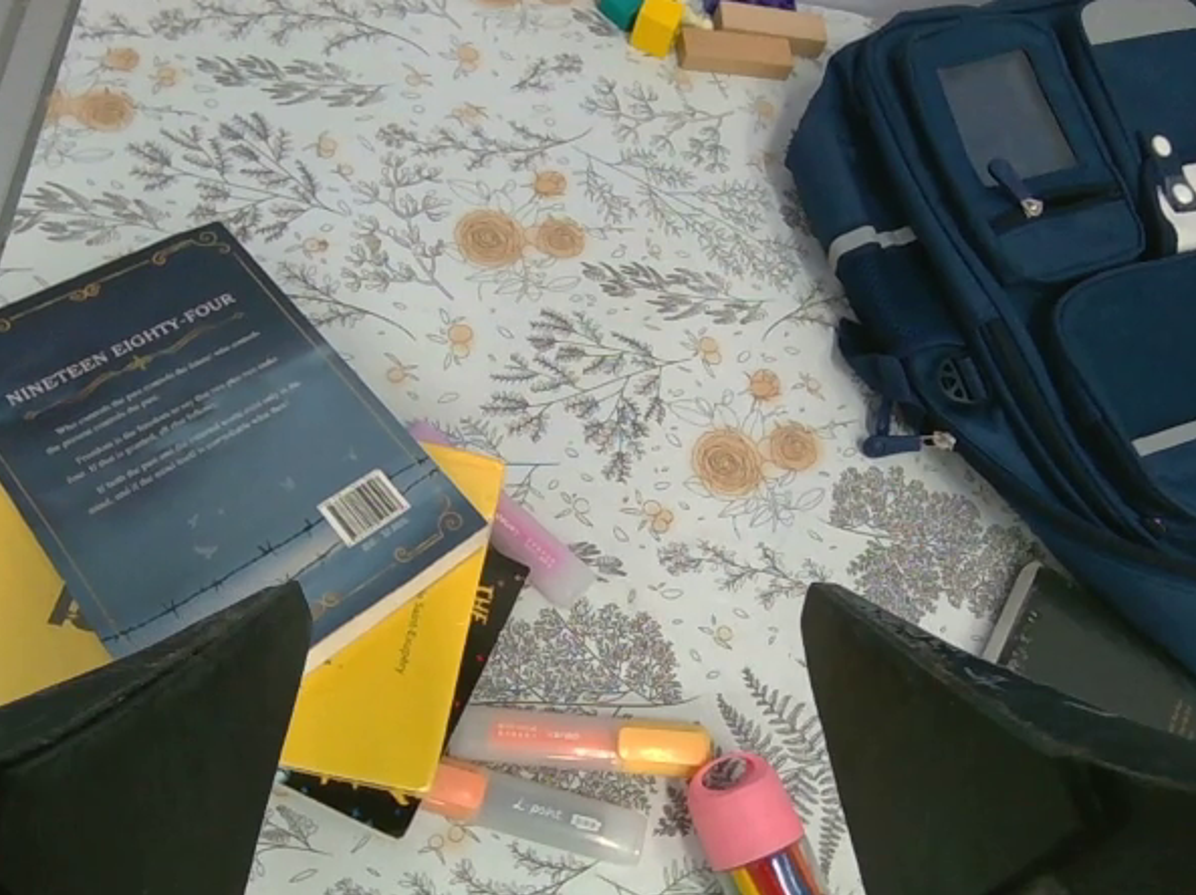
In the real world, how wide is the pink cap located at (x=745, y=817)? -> 4.1cm
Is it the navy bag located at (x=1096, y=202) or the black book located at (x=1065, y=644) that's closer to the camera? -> The black book is nearer.
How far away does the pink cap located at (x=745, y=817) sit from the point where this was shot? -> 35.7cm or so.
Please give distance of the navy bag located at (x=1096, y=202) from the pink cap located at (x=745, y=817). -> My estimate is 41.5cm.
